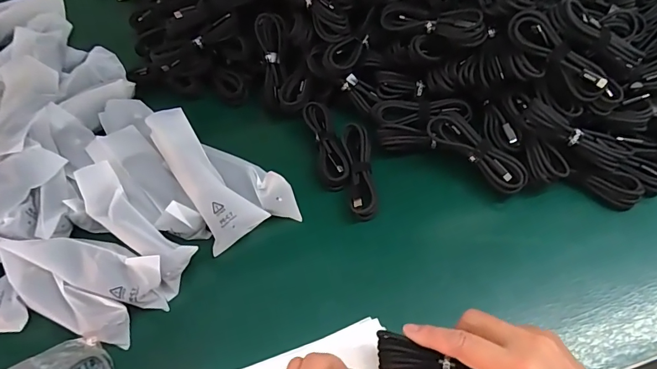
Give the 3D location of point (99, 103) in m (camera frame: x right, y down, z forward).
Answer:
(-0.261, -0.093, 0.481)

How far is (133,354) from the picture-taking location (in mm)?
369

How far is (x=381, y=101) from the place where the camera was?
0.475 metres

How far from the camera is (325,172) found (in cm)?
44.5

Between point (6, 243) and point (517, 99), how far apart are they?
1.696ft

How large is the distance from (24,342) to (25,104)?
252 mm

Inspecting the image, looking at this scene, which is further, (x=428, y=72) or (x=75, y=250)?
(x=428, y=72)

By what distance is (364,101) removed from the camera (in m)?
0.481

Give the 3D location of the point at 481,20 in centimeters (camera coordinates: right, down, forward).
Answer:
(15.4, -16.5, 42.4)

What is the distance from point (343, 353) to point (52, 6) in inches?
23.39

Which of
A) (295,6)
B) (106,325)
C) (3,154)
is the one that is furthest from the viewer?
(295,6)

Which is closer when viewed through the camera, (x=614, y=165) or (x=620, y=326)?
(x=620, y=326)

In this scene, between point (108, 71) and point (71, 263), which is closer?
point (71, 263)

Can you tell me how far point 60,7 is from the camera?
580 mm

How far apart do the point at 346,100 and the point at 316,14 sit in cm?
9.9

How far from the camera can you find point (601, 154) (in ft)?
1.356

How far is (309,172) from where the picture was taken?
0.464 metres

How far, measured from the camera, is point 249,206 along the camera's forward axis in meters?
0.409

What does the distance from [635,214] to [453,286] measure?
20.2 cm

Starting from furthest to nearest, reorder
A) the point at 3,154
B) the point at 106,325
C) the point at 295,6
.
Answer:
1. the point at 295,6
2. the point at 3,154
3. the point at 106,325

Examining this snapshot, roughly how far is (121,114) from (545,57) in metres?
0.455

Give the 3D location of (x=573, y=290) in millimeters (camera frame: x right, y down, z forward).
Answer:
(221, 96, 381)

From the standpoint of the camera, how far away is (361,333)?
36.3 centimetres
